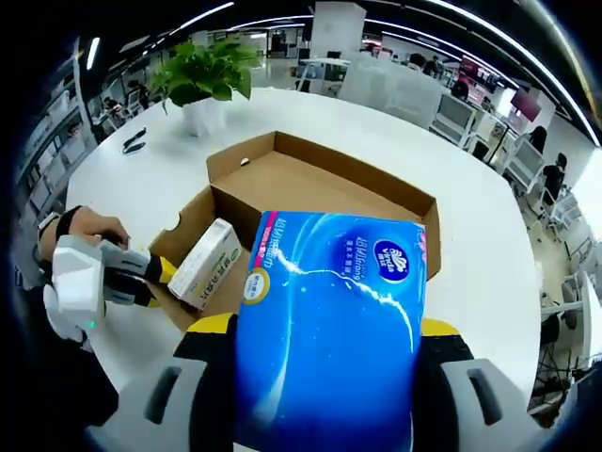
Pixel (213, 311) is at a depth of 234 mm.
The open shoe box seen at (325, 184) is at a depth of 296 mm.
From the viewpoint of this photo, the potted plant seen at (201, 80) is 346 mm away.
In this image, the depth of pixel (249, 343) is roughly 70 mm.
